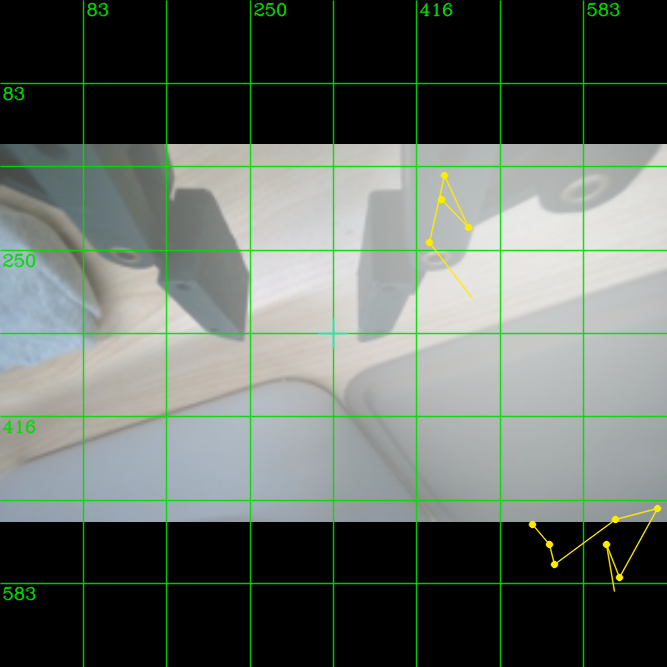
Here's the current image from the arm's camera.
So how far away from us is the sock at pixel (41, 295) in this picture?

14.6cm.

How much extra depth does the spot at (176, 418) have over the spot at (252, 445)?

4.7cm.

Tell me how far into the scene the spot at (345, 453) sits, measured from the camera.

16.7cm.

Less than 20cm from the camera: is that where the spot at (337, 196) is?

Yes.

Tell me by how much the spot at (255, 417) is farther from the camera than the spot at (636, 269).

3.7cm.

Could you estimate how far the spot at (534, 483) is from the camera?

22.9cm.

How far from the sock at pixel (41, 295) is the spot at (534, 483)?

29.9cm.

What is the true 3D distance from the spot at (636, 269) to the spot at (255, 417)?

17.2cm.

